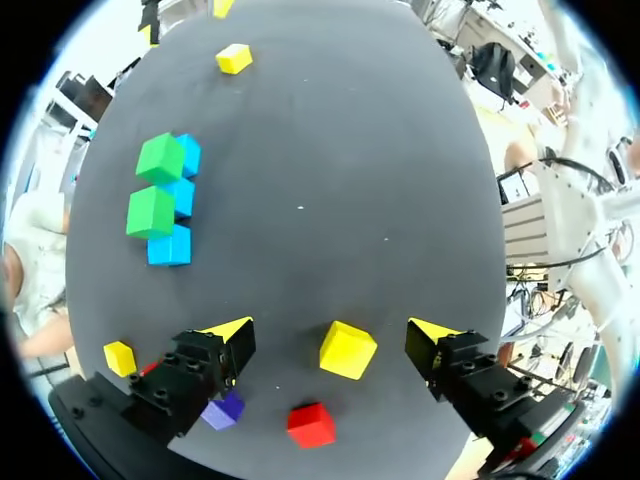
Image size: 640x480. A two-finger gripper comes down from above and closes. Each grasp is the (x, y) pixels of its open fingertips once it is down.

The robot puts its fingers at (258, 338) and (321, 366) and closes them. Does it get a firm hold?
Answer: No

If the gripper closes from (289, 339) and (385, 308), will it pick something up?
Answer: No

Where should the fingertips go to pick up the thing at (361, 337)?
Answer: [[312, 332], [374, 355]]

